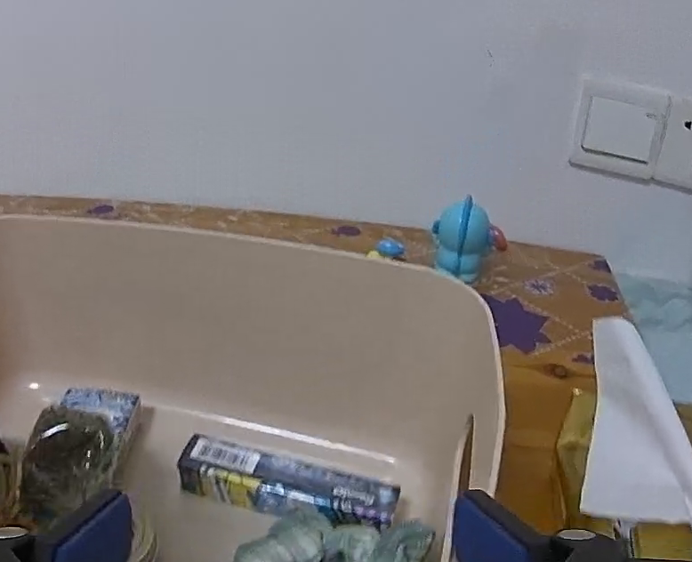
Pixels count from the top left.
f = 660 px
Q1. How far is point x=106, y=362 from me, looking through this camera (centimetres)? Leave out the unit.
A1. 37.4

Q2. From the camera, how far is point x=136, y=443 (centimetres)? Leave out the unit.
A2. 35.2

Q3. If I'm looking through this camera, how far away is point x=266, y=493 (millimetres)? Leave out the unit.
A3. 308

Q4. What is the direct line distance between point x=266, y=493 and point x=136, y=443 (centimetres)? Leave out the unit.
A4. 9.2

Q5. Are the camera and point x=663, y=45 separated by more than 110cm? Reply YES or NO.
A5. NO

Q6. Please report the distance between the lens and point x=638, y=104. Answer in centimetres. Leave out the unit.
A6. 55.9

